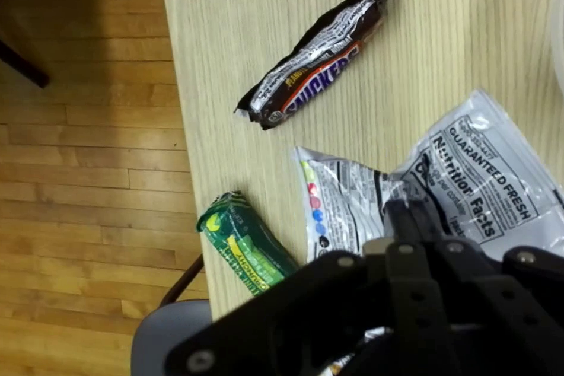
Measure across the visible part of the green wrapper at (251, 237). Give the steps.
True size: about 4.2 cm
Opposite edges: (225, 258), (266, 226)
Size in the image = sqrt((266 - 225)^2 + (258 - 226)^2) = 52 px
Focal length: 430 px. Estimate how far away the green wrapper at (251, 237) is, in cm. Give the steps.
Distance from the camera = focal length * true size / size in the image = 430 * 4.2 / 52 = 34.7 cm
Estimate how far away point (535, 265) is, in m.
0.118
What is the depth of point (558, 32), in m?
0.224
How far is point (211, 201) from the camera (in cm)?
38.3
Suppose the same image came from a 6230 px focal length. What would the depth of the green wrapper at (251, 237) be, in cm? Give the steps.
Distance from the camera = focal length * true size / size in the image = 6230 * 4.2 / 52 = 503.2 cm
